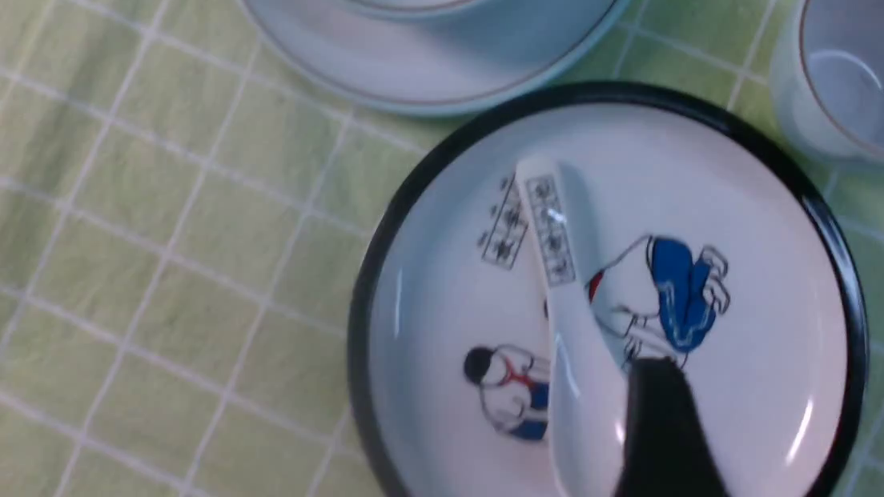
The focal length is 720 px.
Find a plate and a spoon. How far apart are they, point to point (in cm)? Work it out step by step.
Plate: at (717, 266), depth ≈ 28.1 cm
Spoon: at (588, 383), depth ≈ 27.1 cm
Difference across the image ≈ 6.7 cm
Depth difference = 28.1 - 27.1 = 1.0 cm
Straight-line distance = √(difference across the image² + depth difference²) = √(6.7² + 1.0²) = 6.8 cm
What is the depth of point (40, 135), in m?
0.31
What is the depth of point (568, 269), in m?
0.28
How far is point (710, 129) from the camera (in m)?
0.27
